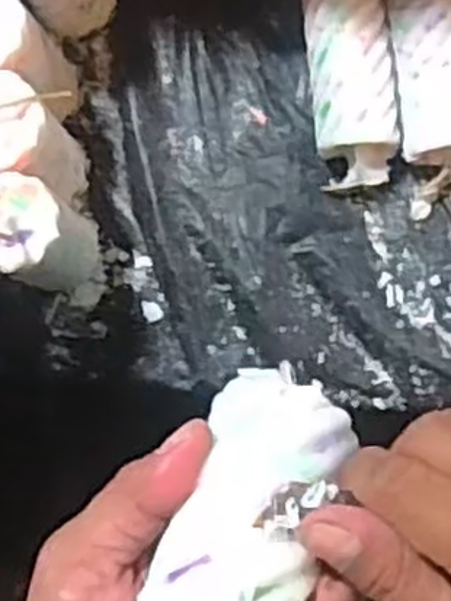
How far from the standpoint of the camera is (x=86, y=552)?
31.5cm

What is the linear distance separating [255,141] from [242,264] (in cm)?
8.2

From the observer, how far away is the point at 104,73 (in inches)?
25.59

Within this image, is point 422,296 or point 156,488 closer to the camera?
point 156,488

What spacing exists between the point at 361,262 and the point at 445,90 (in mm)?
119

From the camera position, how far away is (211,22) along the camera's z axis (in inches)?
25.43

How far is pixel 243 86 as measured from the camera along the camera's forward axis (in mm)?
640

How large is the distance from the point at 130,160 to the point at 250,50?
111 mm

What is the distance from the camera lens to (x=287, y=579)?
30.0 centimetres

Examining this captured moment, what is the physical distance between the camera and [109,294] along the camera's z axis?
2.075 ft

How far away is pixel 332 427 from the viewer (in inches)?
13.01

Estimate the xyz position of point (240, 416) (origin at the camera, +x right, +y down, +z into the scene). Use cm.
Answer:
(0.5, 4.0, 33.5)

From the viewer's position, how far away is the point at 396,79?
59.7cm

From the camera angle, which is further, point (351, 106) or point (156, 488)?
point (351, 106)

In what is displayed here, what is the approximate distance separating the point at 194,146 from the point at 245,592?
39.5 centimetres

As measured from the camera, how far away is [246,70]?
641mm

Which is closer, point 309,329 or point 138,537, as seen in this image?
point 138,537

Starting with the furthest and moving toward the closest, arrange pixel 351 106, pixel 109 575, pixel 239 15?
pixel 239 15, pixel 351 106, pixel 109 575

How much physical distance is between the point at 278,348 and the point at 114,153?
0.170 meters

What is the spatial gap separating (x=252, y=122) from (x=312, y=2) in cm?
8.6

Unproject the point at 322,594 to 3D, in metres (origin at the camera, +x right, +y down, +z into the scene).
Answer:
(0.031, 0.094, 0.311)

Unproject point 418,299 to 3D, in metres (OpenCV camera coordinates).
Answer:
(0.123, -0.001, 0.610)

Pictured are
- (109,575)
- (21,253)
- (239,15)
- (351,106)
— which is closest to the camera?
(109,575)
